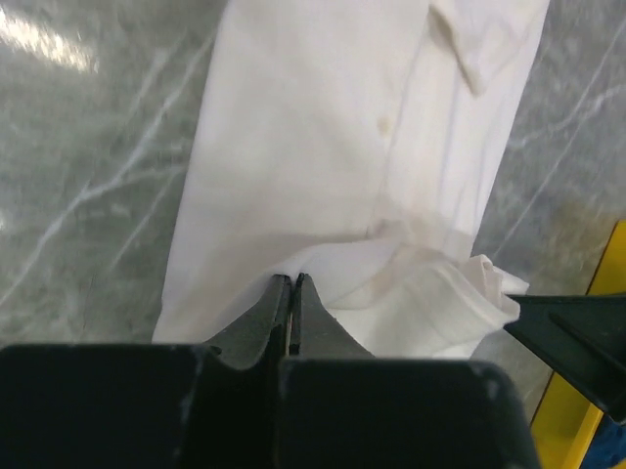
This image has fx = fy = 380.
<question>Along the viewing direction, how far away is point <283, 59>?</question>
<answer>Point <283, 59> sits 19.8 centimetres from the camera.</answer>
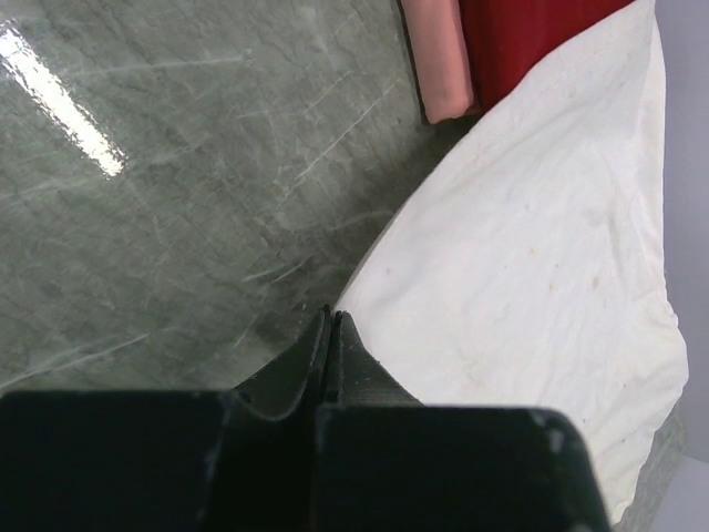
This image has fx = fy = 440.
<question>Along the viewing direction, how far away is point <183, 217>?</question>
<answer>Point <183, 217> sits 19.0 centimetres from the camera.</answer>
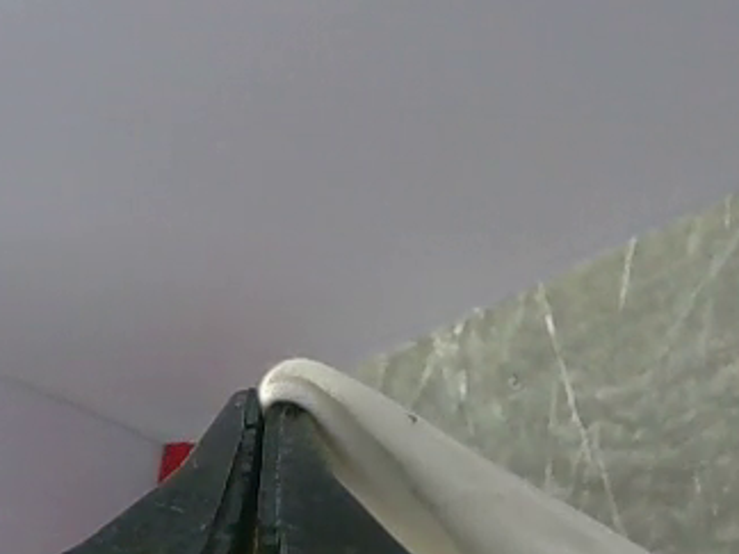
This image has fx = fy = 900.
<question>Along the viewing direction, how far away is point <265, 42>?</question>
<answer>Point <265, 42> sits 59.4 centimetres from the camera.</answer>
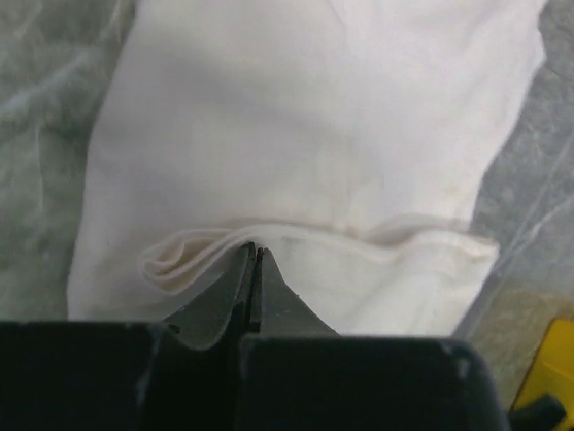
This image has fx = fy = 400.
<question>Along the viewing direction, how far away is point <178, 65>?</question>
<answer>Point <178, 65> sits 13.9 centimetres from the camera.</answer>
